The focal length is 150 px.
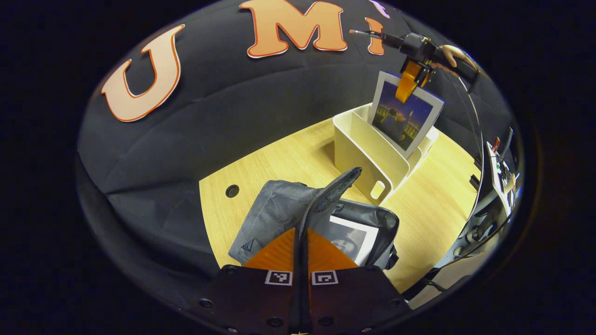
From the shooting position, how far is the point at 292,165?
0.536 meters

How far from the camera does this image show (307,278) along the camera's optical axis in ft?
0.215

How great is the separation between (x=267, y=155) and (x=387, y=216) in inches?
19.21

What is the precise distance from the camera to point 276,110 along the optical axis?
49.1 centimetres

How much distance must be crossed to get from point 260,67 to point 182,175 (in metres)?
0.548

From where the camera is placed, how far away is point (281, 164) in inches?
21.65

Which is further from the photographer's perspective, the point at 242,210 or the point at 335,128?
the point at 242,210

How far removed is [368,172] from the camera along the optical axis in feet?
1.114

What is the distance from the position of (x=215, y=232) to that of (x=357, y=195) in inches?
18.88

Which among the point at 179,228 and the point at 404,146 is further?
the point at 179,228

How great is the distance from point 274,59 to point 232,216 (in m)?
0.578

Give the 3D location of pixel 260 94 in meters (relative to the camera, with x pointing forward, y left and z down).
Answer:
(0.408, 0.115, -0.277)

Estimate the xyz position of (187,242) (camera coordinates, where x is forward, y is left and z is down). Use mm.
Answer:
(522, 563, 418)

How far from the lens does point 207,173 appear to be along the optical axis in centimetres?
57.1

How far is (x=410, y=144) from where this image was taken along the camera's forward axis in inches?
10.65

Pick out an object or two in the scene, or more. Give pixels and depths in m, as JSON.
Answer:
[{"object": "light wooden table", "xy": [288, 158], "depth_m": 0.560}, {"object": "grey fabric schoolbag", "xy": [279, 214], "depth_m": 0.377}, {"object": "cream plastic desktop bookshelf", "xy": [372, 153], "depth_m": 0.411}]

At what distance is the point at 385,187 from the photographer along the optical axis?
0.982 feet
